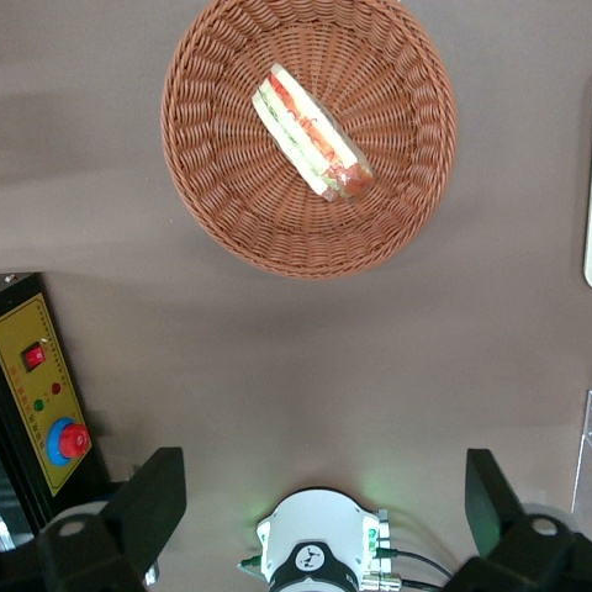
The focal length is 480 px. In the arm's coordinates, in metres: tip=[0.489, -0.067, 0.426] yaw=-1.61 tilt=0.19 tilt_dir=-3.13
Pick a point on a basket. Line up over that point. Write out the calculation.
Basket: pixel (213, 185)
Going straight down, the gripper lands at: (347, 221)
Gap right in the image ~ -0.144 m
Gap up in the image ~ 0.043 m
Image right, in the arm's axes = (cos(yaw), sin(yaw)) = (cos(-1.61), sin(-1.61)) = (-0.039, -0.999)
Image up, in the arm's axes = (-sin(yaw), cos(yaw)) = (0.999, -0.039)
Move = gap right * image right + gap up * image up = -0.144 * (-0.039, -0.999) + 0.043 * (0.999, -0.039) = (0.049, 0.142) m
Target = tip + move = (0.489, -0.067) + (0.049, 0.142) = (0.538, 0.075) m
Distance to move = sqrt(0.049**2 + 0.142**2) = 0.150 m
Already lined up (within 0.02 m)? 0.150 >= 0.02, so no
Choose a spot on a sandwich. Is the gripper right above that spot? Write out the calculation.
Sandwich: pixel (312, 133)
Going straight down, the gripper lands at: (347, 221)
Gap right in the image ~ -0.028 m
Gap up in the image ~ 0.097 m
Image right, in the arm's axes = (cos(yaw), sin(yaw)) = (cos(-1.61), sin(-1.61)) = (-0.039, -0.999)
Image up, in the arm's axes = (-sin(yaw), cos(yaw)) = (0.999, -0.039)
Move = gap right * image right + gap up * image up = -0.028 * (-0.039, -0.999) + 0.097 * (0.999, -0.039) = (0.098, 0.024) m
Target = tip + move = (0.489, -0.067) + (0.098, 0.024) = (0.587, -0.043) m
Distance to move = sqrt(0.098**2 + 0.024**2) = 0.101 m
Lined up (within 0.02 m)? 0.101 >= 0.02, so no
